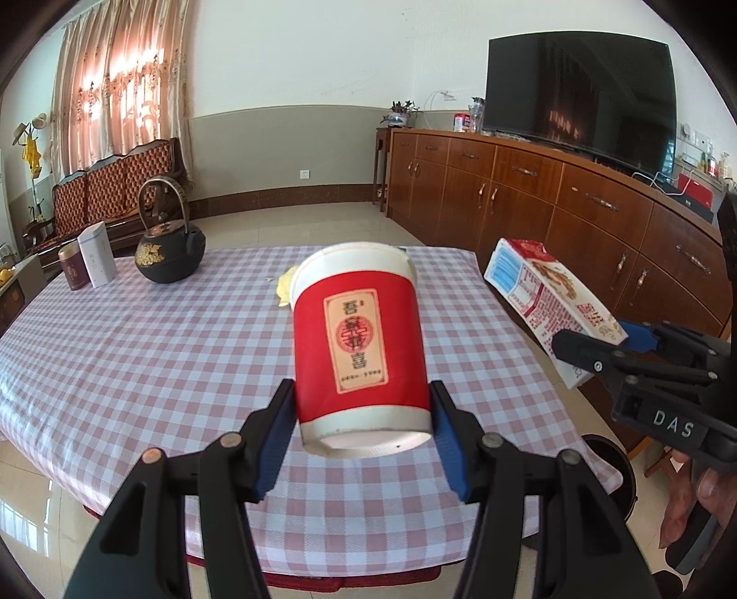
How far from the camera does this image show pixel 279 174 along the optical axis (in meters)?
2.294

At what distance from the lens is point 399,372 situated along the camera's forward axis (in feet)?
0.320

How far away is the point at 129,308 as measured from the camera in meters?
0.366

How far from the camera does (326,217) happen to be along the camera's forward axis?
86.96 inches

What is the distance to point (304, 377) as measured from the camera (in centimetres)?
10.6

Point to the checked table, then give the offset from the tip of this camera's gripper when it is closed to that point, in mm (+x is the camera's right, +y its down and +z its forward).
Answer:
(138, 350), offset (-299, 14, 163)

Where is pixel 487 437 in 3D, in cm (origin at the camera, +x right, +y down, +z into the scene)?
(4.0, 3.8, 7.6)

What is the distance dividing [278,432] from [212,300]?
0.370m

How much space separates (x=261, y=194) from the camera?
7.673 feet

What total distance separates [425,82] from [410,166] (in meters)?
1.105

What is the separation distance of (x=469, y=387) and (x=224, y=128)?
105.35 inches

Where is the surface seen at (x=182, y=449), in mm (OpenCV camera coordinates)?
(-161, 123, 198)

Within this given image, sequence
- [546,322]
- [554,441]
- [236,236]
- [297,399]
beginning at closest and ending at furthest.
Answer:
[297,399], [546,322], [554,441], [236,236]

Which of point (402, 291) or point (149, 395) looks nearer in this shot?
point (402, 291)

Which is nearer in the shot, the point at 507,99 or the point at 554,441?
the point at 554,441

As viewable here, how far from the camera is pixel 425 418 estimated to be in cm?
9.5

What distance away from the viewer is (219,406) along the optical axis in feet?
0.799

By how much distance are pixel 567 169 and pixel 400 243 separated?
120.6 centimetres

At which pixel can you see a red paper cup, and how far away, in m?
(358, 343), 0.101 m

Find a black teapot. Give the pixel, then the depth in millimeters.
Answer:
(170, 251), 390 millimeters

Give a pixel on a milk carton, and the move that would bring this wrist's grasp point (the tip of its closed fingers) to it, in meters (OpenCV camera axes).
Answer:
(548, 299), offset (0.115, -0.044, 0.013)
